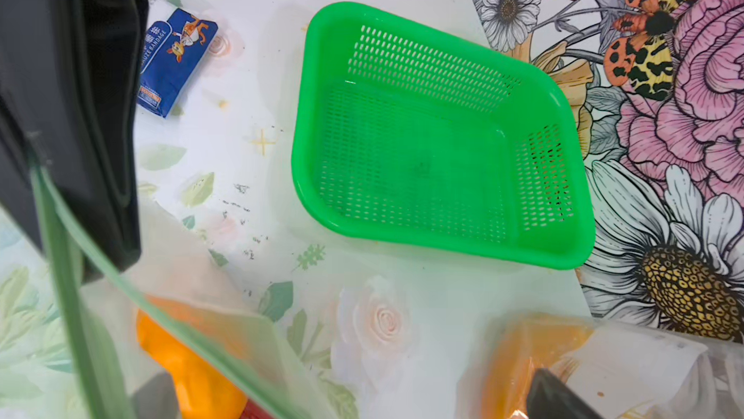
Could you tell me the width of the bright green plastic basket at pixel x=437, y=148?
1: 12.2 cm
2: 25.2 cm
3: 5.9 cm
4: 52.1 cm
2
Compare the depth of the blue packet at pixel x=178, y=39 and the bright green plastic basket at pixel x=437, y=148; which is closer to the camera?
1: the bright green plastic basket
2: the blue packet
2
